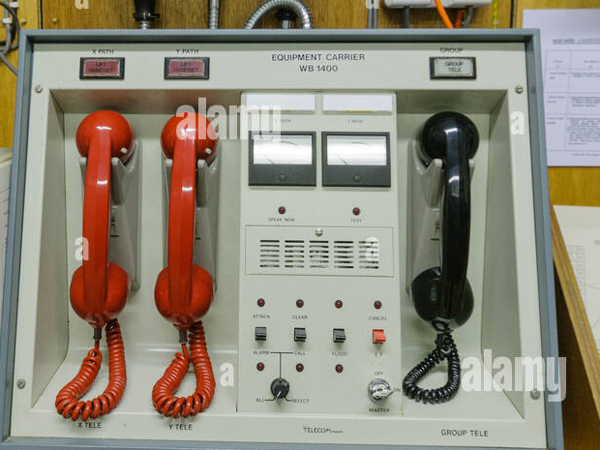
Input: Any idea how wide the black telephone handset located at x=454, y=271 is? Reply in plain English.
Output: It's about 6 centimetres across.
Input: Before the grasp: does the red telephone handset located at x=182, y=270 fit within a 6.7 centimetres grip aperture? (Y/N)
Output: Y
Input: Tell me the distance from the viewpoint to the red telephone handset located at x=182, y=270. Reply in plain English.
Output: 69 centimetres or so.
